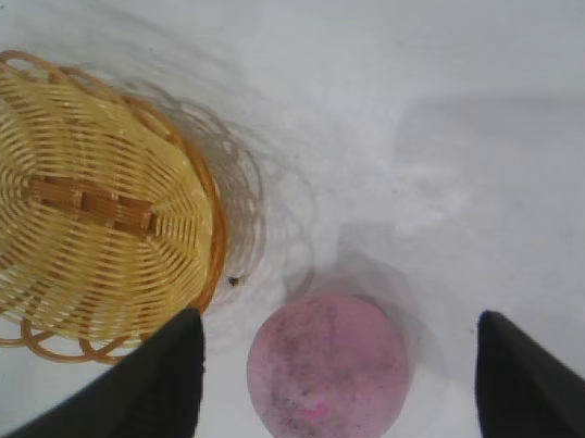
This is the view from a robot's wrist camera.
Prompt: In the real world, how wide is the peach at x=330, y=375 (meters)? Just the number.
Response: 0.063

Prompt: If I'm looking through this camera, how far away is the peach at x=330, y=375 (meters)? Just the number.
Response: 0.197

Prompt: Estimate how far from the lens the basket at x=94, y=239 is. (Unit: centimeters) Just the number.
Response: 26.2

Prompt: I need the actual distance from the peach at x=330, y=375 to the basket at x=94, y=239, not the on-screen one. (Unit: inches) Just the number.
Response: 5.4

